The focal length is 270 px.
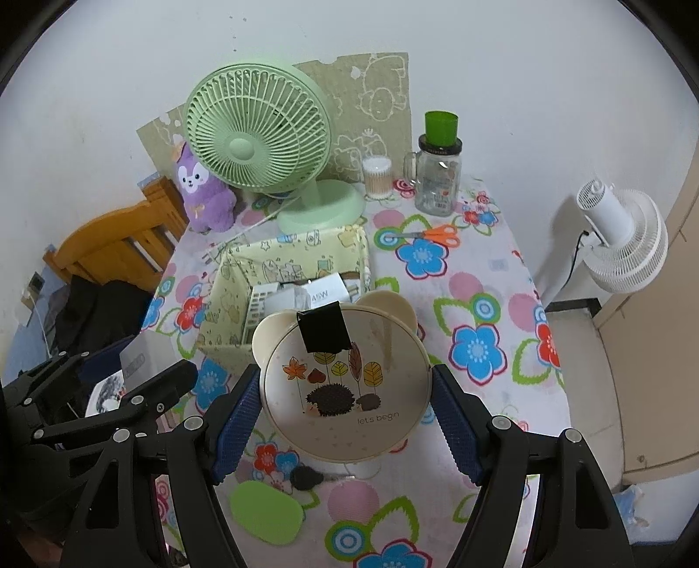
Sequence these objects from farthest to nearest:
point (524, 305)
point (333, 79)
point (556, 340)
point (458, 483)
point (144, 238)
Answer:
point (556, 340)
point (144, 238)
point (333, 79)
point (524, 305)
point (458, 483)

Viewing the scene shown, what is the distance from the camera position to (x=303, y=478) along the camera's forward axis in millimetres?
254

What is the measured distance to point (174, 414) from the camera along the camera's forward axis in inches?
12.48

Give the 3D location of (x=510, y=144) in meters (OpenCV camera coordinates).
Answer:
(0.357, -0.338, 0.439)

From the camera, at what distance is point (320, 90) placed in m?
0.239

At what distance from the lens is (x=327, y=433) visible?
0.341 feet

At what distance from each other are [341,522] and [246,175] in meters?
0.451

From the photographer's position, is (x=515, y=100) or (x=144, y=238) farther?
(x=144, y=238)

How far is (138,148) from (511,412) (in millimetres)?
870

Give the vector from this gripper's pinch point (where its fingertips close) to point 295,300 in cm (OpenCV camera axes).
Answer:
(-6.4, -3.5, 18.9)

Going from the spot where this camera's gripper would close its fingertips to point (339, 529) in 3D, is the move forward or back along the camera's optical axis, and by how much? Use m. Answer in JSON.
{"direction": "forward", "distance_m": 0.088}

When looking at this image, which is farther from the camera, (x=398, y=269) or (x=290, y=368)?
(x=398, y=269)

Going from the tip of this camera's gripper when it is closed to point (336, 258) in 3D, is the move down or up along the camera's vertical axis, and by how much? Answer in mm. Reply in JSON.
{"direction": "up", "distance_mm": 90}

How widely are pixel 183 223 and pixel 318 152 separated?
465 millimetres

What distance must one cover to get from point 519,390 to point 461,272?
7.57 inches

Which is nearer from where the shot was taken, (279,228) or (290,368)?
(290,368)

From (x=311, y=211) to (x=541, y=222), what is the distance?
2.110 ft

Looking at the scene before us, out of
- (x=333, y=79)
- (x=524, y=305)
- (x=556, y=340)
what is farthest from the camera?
(x=556, y=340)

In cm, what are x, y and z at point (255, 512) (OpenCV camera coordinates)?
(-10.9, 25.2, 23.0)

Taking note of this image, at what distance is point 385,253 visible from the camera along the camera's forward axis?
42.2cm

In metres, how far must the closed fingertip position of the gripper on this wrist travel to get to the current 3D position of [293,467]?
0.220

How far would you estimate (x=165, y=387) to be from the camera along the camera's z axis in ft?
0.357

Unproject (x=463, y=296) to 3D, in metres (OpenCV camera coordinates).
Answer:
(0.165, -0.004, 0.357)

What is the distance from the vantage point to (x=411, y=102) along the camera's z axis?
397 millimetres

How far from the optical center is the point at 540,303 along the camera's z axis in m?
0.329

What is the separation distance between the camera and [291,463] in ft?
0.884

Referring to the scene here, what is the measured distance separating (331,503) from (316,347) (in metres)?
0.248
